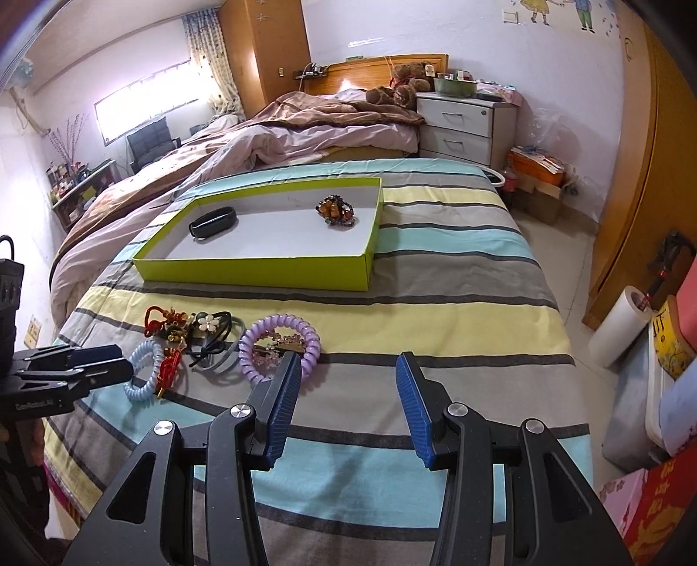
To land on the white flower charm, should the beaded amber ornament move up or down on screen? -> down
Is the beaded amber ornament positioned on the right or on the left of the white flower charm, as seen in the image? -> right
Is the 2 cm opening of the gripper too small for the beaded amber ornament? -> yes
